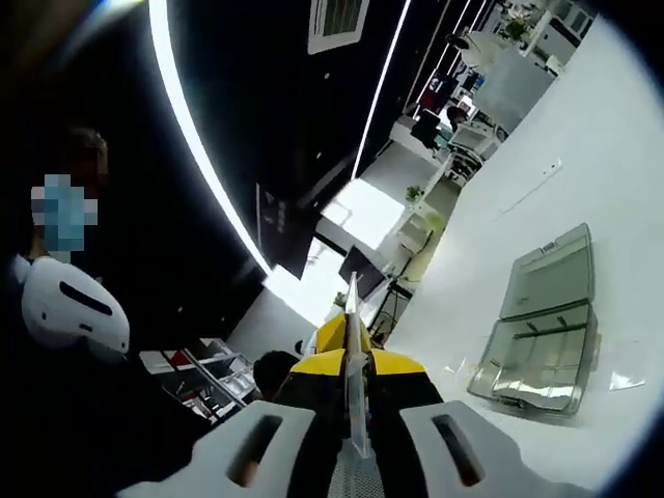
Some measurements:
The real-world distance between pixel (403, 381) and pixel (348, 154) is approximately 200.0 in.
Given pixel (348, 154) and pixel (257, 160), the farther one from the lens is pixel (348, 154).
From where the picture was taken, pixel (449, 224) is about 41.2 in away.
